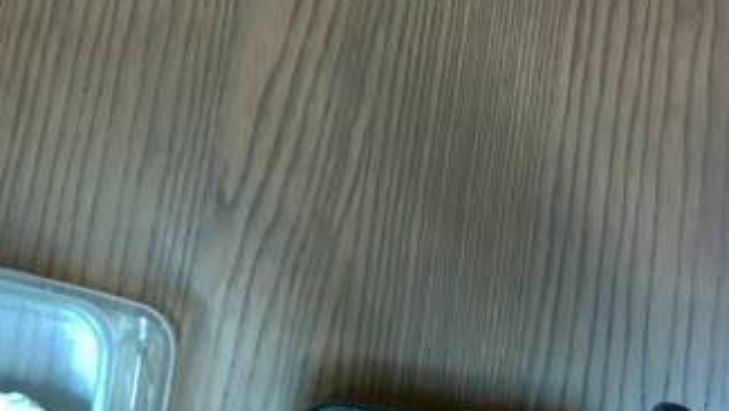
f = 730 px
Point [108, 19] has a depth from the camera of 37.3 cm.
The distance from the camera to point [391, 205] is 37.5 cm.
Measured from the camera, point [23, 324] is 35.5 cm away.
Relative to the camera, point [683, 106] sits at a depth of 38.9 cm.
